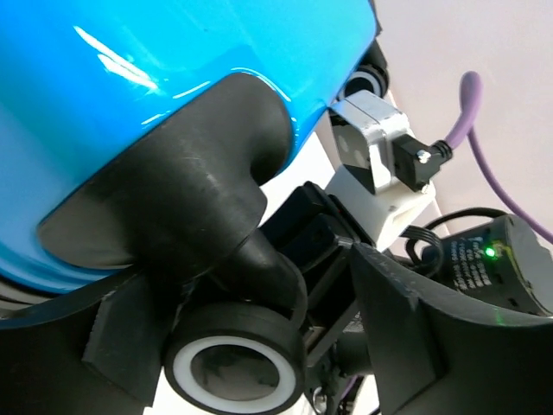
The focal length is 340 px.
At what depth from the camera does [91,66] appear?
82mm

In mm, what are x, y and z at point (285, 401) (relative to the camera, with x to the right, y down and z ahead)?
(3, 74, 132)

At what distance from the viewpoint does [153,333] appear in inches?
4.51

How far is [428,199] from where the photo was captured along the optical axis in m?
0.169

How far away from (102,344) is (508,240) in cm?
18.8

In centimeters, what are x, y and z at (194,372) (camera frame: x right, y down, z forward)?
(-3.1, 6.0, 12.6)

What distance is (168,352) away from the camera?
0.396 ft

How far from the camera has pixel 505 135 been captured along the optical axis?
0.551 metres

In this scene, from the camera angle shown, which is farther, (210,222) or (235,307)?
(235,307)

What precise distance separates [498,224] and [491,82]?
46.2cm

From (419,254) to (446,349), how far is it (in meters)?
0.167

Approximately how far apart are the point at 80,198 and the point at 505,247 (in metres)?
0.192

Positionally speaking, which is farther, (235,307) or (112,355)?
(235,307)

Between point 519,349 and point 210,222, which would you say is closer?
point 519,349

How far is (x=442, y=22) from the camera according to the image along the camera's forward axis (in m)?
0.531

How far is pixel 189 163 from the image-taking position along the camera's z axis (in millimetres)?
93

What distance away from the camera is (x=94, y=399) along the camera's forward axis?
0.263ft

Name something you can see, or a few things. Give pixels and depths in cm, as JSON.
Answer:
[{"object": "black-and-white caster wheel", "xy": [234, 364], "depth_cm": 12.4}]
